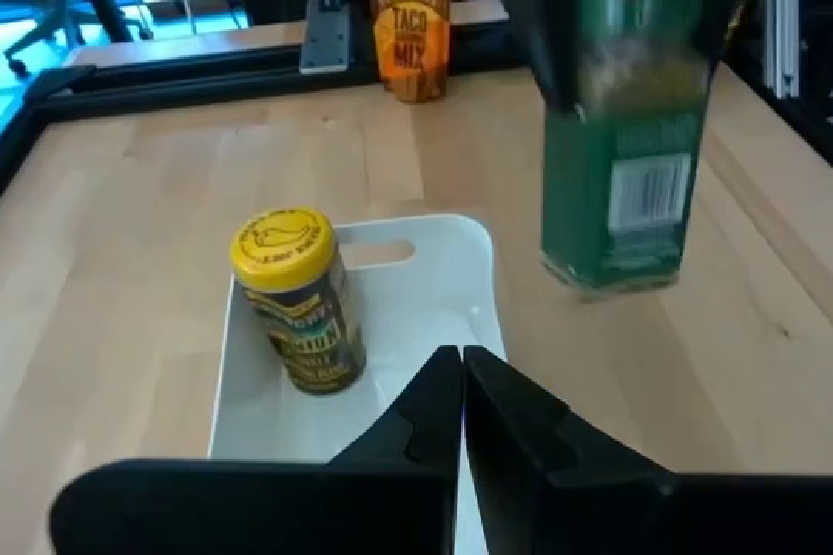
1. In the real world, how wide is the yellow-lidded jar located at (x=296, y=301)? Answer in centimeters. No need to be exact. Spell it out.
four centimetres
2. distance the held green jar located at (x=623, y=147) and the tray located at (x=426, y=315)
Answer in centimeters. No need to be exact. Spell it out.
nineteen centimetres
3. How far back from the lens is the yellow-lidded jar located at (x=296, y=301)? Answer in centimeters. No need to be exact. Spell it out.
twenty-three centimetres
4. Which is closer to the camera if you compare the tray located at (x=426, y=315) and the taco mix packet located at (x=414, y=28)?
the tray
